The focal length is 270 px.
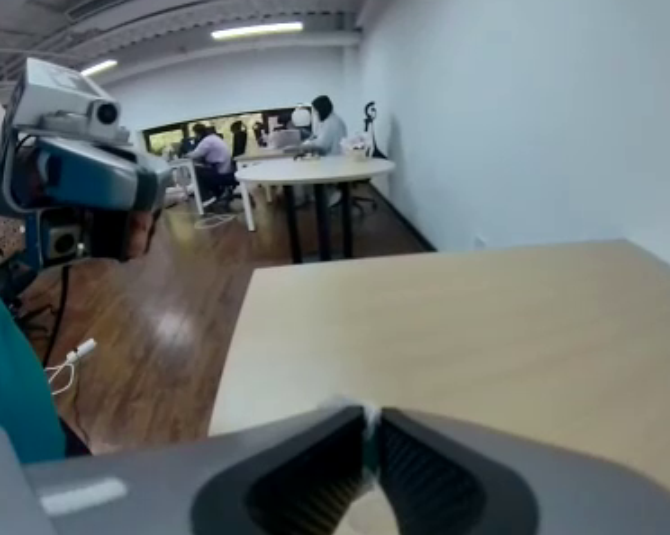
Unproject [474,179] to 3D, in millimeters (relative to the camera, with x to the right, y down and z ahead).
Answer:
(782, -513, 1381)

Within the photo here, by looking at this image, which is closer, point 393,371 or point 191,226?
point 393,371

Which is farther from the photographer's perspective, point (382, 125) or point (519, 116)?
point (382, 125)

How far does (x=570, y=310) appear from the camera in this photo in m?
0.319

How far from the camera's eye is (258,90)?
4589 millimetres

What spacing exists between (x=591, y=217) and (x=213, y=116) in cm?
583.8

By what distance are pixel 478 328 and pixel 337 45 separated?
5.764 metres

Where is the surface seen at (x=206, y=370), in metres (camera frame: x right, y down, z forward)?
(-0.664, 0.512, 1.278)

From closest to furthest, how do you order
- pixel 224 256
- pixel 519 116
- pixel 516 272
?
pixel 516 272, pixel 519 116, pixel 224 256

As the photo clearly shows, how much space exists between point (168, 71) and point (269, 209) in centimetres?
378.3

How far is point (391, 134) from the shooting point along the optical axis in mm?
2788

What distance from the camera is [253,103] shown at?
469.8cm

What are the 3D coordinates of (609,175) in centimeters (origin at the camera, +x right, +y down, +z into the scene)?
(83.1, -29.9, 56.7)

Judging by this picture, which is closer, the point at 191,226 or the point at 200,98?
the point at 191,226

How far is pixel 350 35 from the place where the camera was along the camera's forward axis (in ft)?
12.451

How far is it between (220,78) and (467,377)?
5.987m

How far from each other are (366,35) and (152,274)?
421.5cm

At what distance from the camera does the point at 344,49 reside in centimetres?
428.1

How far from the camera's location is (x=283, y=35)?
3769 mm

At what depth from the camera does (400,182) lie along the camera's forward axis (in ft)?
8.820

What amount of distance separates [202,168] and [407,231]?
282.3 cm

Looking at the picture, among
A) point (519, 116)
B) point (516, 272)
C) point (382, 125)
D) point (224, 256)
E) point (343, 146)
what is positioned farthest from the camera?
point (382, 125)

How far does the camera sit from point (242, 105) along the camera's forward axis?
468.9 cm
